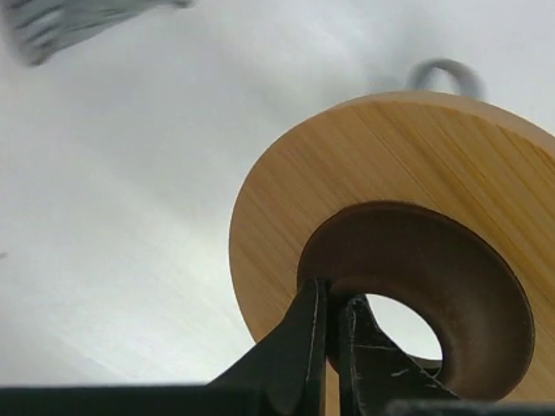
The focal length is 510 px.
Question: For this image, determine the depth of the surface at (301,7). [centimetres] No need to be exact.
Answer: The surface at (301,7) lies at roughly 34 cm from the camera.

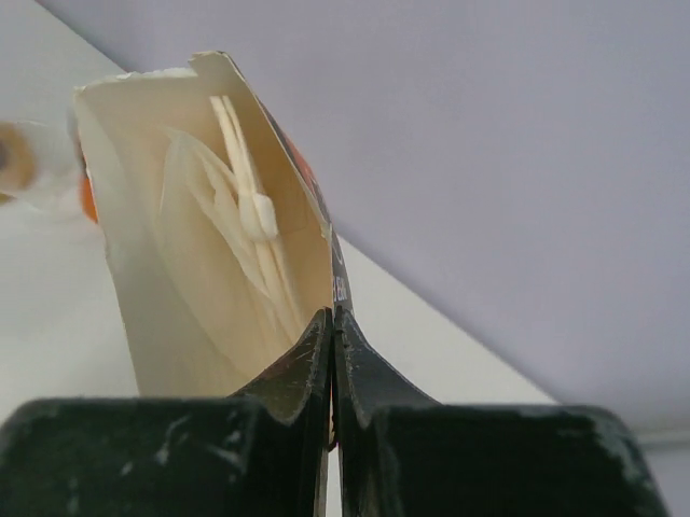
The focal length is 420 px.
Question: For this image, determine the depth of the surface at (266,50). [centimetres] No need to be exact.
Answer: The surface at (266,50) lies at roughly 48 cm from the camera.

